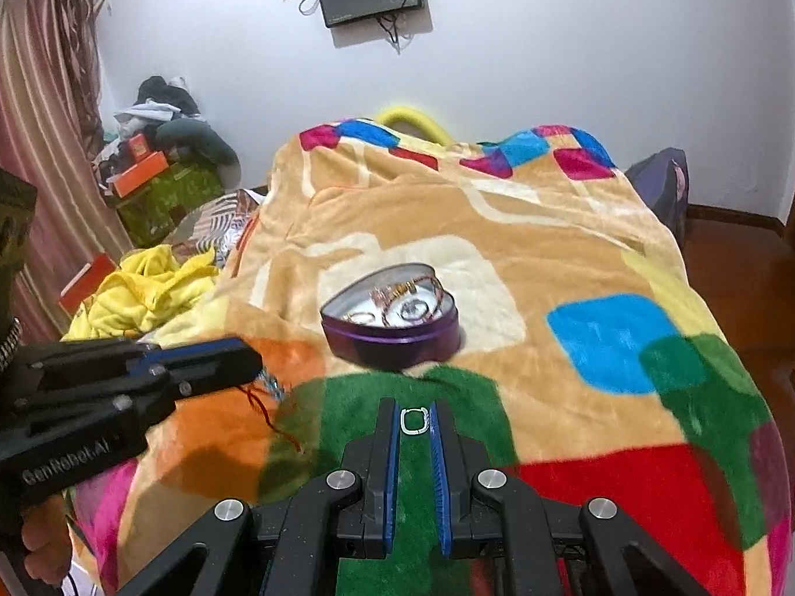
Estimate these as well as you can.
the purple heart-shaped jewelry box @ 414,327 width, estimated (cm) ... 9.6
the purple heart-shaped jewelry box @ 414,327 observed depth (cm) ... 22.7
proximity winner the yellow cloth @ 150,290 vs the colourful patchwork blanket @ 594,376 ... colourful patchwork blanket
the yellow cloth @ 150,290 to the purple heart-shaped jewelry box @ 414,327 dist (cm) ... 62.0
